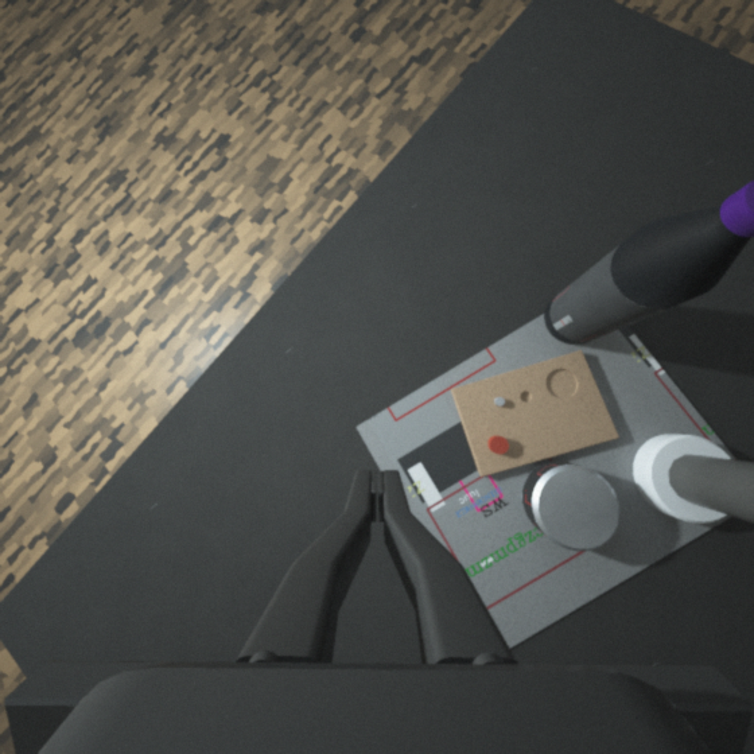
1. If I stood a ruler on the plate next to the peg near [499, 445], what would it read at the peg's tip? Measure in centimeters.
1
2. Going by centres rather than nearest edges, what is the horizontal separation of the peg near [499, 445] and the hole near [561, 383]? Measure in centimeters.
10
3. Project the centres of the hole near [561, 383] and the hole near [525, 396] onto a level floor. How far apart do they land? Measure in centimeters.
4
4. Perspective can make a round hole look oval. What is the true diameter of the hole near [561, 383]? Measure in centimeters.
4
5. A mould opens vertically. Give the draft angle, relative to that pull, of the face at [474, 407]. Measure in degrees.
90
